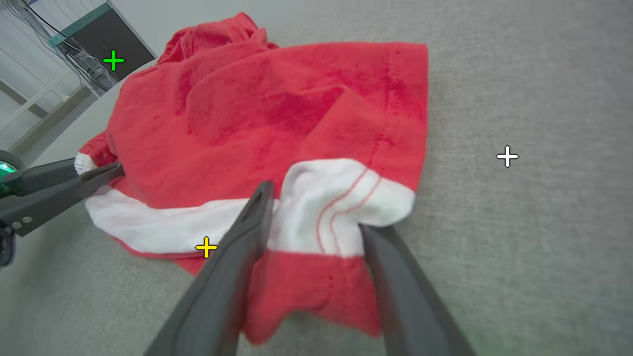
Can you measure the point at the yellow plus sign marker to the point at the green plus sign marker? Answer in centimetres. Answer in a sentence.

The point at the yellow plus sign marker and the point at the green plus sign marker are 223.9 centimeters apart.

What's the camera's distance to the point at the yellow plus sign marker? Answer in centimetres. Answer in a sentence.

The point at the yellow plus sign marker sits 11.2 centimeters from the camera.

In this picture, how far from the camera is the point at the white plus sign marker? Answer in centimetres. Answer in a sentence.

In camera coordinates, the point at the white plus sign marker has a depth of 9.2 centimeters.

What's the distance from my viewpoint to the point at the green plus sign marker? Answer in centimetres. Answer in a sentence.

The point at the green plus sign marker sits 166.1 centimeters from the camera.

